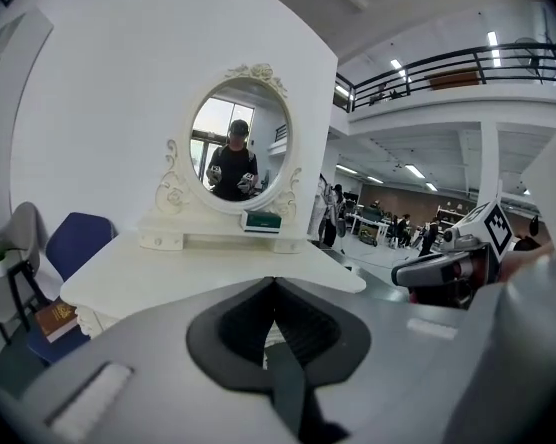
What's the z-distance of the spot at pixel [207, 117] from the camera?
A: 19.4 in
B: 29.3 in
Answer:
A
Of the spot at pixel [200, 190] and the spot at pixel [357, 119], which one is farther from the camera?
A: the spot at pixel [200, 190]
B: the spot at pixel [357, 119]
Answer:
B
what is distance of the spot at pixel [256, 117] to the camera
A: 23.0 in
B: 38.2 in
C: 105.0 in
D: 63.3 in
Answer:
A
What's the length of the vector from the spot at pixel [256, 117] to the spot at pixel [349, 123]?
A: 56.9 in
B: 526.3 in
C: 250.7 in
D: 119.4 in
Answer:
D
Quick one: depth of the spot at pixel [349, 123]?
A: 181.6 in
B: 103.1 in
Answer:
B
Estimate the distance from the camera to the spot at pixel [245, 259].
A: 43.0 in
B: 22.4 in
Answer:
B
